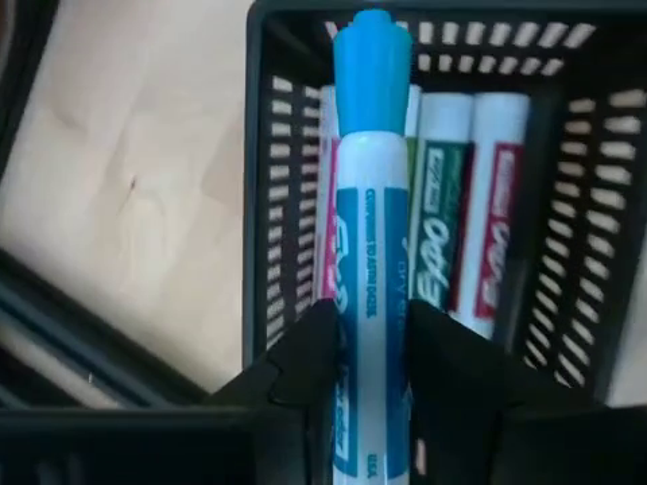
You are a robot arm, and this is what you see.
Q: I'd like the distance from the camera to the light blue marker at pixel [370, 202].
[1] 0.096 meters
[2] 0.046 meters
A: [1] 0.096 meters
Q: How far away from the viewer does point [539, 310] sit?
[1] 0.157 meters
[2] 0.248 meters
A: [1] 0.157 meters
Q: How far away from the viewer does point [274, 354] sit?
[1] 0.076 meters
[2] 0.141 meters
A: [1] 0.076 meters
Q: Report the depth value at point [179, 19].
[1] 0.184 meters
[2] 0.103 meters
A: [1] 0.184 meters
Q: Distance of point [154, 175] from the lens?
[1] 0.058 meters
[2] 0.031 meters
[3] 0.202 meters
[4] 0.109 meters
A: [3] 0.202 meters
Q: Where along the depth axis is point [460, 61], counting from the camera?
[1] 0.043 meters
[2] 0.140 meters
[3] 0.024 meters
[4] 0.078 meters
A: [2] 0.140 meters
